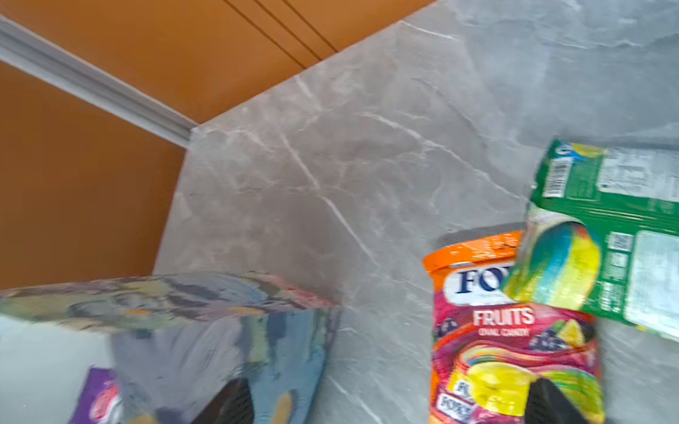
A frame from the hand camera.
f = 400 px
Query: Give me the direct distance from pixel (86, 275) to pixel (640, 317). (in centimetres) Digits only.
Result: 78.7
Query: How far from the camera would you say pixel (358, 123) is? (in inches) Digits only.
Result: 20.8
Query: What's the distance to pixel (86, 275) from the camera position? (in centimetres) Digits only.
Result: 73.4
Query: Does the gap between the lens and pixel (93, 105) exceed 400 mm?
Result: Yes
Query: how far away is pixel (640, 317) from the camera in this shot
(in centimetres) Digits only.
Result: 23.0
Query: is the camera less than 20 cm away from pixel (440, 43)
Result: No
